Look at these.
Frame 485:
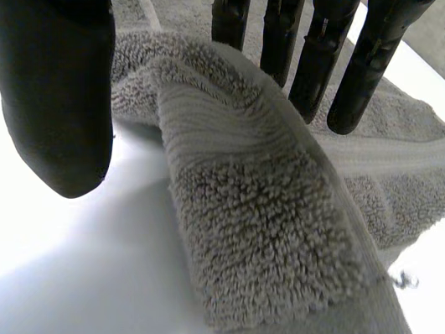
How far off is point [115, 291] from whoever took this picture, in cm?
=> 21.8 cm
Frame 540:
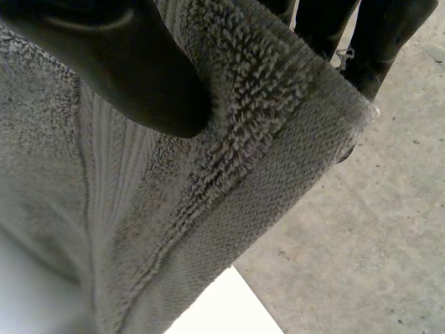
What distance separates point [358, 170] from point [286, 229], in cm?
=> 18.9 cm
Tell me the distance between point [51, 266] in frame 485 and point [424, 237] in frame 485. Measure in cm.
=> 33.0 cm
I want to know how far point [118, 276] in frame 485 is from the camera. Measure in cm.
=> 22.3 cm
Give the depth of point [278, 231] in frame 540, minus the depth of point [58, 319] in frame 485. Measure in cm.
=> 49.4 cm
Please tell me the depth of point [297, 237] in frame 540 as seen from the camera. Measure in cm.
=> 68.4 cm
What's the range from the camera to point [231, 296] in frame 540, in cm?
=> 65.7 cm
